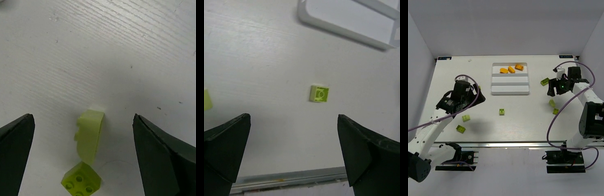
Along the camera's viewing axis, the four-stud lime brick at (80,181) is 0.228 metres out.
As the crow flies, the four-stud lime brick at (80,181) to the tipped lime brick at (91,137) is 0.058 metres.
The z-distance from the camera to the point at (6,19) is 0.222 metres.
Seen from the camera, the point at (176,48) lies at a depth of 0.206 metres.
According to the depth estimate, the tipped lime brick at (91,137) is 0.204 metres from the camera.
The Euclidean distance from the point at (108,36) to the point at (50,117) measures 0.109 metres.
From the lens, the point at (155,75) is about 0.215 metres away.
